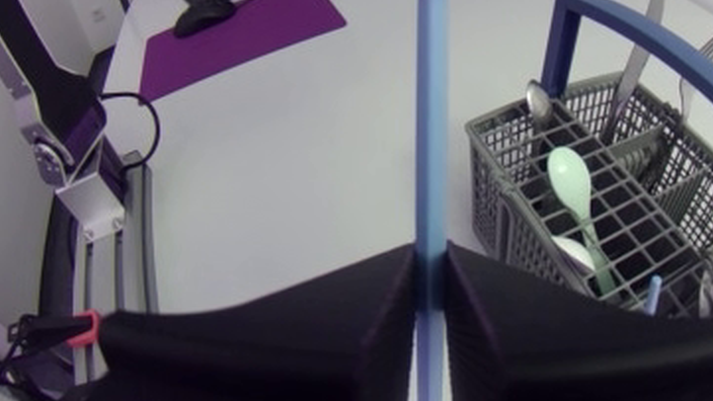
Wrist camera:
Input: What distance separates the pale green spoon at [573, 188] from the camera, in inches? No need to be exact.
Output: 9 inches.
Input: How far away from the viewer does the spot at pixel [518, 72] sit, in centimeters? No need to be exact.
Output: 51 centimeters.
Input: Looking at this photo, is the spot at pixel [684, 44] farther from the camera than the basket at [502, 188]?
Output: Nope.
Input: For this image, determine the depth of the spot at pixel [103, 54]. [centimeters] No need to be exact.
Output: 258 centimeters.
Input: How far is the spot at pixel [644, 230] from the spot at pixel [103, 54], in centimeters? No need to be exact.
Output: 317 centimeters.
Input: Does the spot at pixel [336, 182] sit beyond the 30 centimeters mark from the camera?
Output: Yep.
